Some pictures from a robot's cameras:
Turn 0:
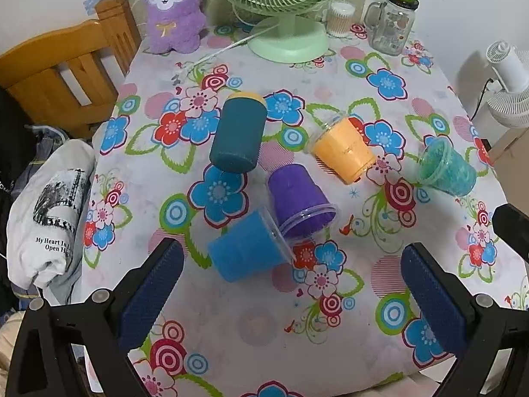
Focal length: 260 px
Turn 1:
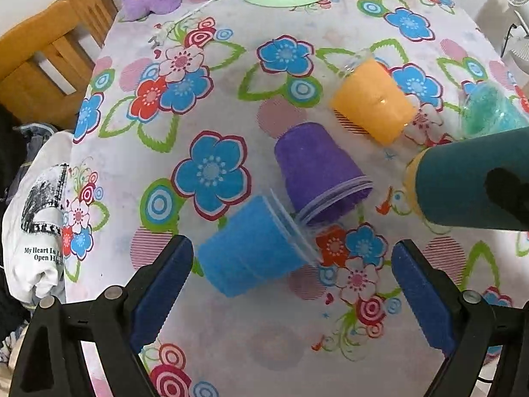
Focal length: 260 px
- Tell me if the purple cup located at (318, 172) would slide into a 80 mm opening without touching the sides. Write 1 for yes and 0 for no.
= 1
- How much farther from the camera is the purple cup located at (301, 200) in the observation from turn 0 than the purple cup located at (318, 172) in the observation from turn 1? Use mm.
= 90
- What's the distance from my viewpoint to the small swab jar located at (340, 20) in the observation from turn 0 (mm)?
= 517
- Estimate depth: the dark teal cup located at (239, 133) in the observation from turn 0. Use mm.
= 343
